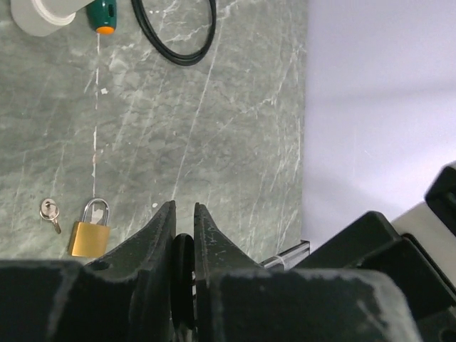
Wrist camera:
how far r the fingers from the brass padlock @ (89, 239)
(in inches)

6.9 inches

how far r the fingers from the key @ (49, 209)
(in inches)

6.8 inches

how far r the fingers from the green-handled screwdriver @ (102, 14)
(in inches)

8.8 inches

